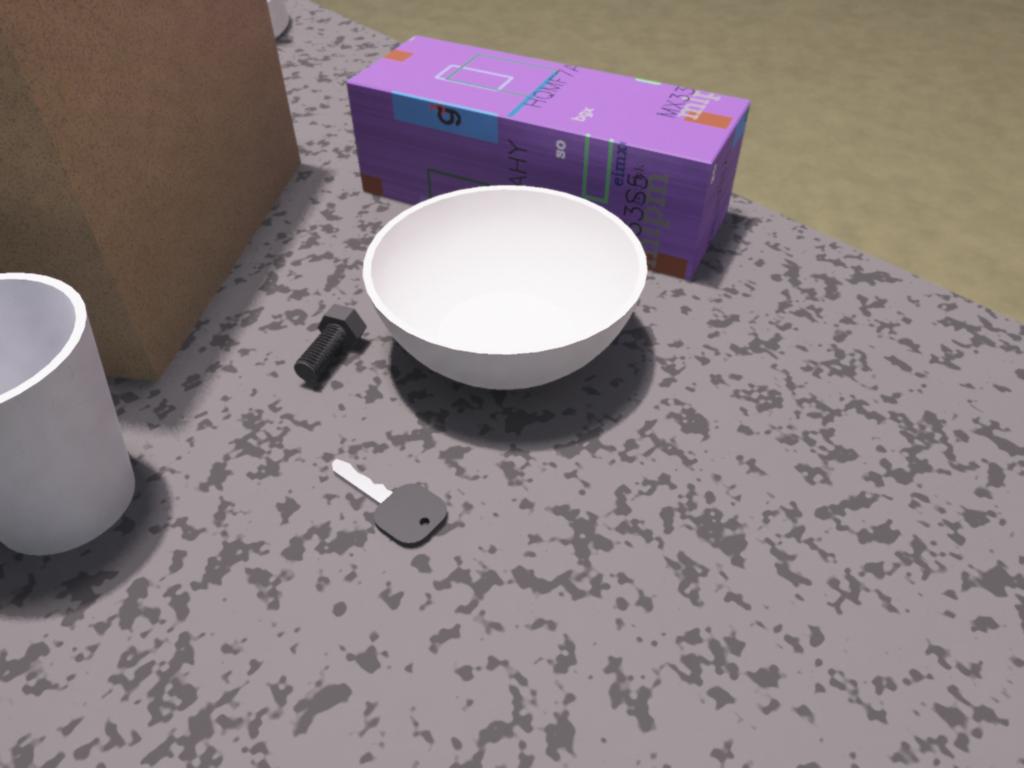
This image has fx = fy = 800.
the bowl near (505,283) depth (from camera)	40 cm
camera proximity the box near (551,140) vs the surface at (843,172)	the box near (551,140)
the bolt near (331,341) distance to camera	36 cm
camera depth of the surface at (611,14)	252 cm
